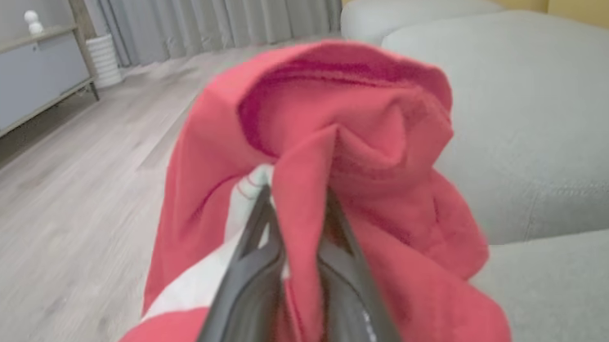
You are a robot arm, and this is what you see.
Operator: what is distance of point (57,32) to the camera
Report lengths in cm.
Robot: 222.1 cm
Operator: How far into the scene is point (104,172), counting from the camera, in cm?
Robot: 157.8 cm
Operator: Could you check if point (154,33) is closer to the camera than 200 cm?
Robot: No
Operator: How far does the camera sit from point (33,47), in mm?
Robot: 2026 mm
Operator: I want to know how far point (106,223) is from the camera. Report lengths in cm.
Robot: 124.0 cm
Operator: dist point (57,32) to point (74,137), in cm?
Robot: 69.8 cm
